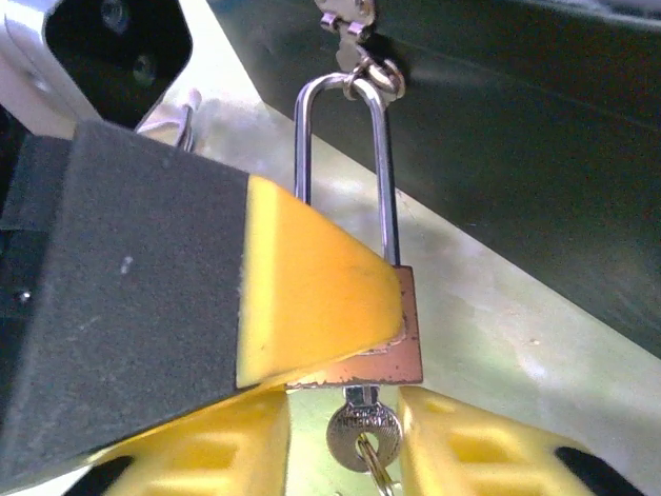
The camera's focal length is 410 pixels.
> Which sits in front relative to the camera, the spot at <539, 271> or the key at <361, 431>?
The closer one is the key at <361, 431>.
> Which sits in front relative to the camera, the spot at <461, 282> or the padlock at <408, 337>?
The closer one is the padlock at <408, 337>.
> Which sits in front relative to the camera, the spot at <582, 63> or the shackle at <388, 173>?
The closer one is the spot at <582, 63>.
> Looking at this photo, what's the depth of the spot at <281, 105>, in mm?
That's 200 mm.
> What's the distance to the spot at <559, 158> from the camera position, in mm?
It's roughly 81 mm from the lens.
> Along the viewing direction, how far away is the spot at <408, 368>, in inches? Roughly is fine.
It's about 3 in away.
